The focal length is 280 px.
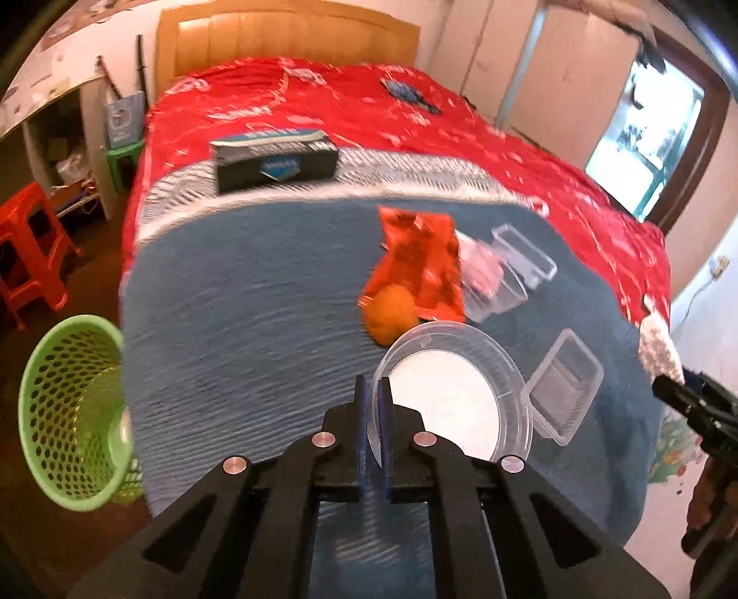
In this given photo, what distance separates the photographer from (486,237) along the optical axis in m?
0.349

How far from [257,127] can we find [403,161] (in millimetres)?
327

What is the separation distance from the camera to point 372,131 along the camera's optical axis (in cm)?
55.3

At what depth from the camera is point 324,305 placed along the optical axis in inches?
8.53

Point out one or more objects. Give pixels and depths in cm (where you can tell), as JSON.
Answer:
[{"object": "red bedspread", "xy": [461, 138], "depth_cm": 73.5}, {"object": "orange fruit", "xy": [390, 318], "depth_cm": 19.6}, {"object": "orange snack wrapper", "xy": [422, 263], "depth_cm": 21.8}, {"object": "dark box", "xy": [275, 157], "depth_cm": 31.0}, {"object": "clear cup", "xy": [496, 295]}, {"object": "blue blanket", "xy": [240, 314], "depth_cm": 19.9}]

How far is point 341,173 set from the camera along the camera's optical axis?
386 millimetres

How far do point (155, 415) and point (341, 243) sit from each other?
0.227m

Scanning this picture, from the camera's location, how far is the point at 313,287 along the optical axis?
22.7 cm

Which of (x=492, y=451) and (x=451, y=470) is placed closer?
(x=451, y=470)

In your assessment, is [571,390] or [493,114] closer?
[571,390]

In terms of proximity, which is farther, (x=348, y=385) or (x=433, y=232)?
(x=433, y=232)

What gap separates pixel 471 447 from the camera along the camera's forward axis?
132 mm

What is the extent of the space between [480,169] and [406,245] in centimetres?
47.5

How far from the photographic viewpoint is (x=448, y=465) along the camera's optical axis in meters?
0.065

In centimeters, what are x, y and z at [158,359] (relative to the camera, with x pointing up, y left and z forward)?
(-3.7, 16.7, 18.0)

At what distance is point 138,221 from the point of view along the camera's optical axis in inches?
11.52

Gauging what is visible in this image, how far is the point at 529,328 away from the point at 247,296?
0.854 feet

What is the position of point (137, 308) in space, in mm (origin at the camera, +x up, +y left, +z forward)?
(4, 225, 209)
